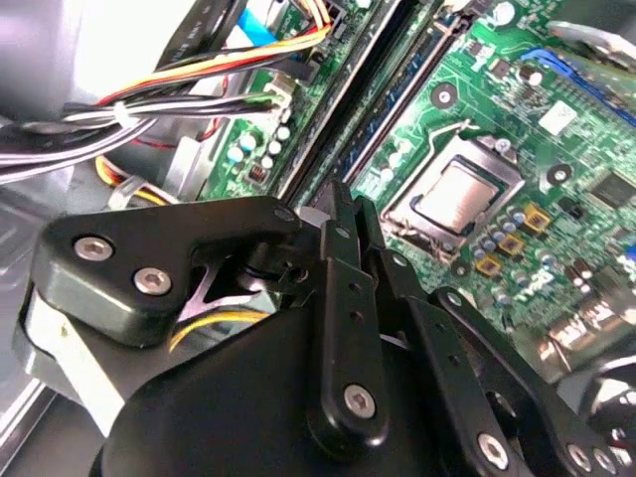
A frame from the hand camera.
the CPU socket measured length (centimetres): 7
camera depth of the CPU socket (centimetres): 20
